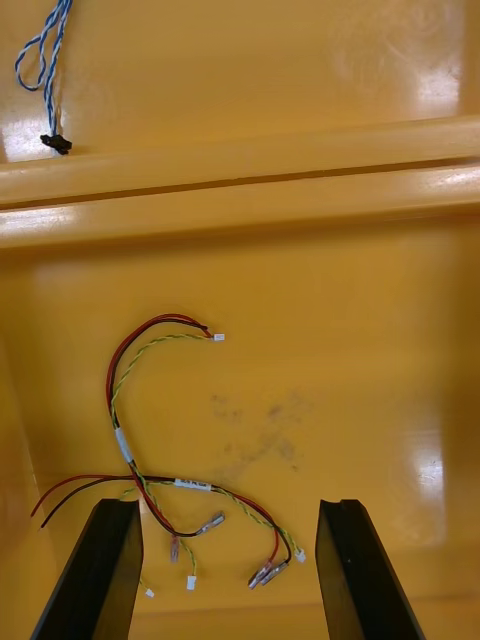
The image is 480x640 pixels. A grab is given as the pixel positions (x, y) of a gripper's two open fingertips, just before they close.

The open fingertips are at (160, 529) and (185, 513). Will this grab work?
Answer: Yes

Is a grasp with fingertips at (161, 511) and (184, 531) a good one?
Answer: No

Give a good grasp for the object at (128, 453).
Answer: [[98, 467], [163, 444]]

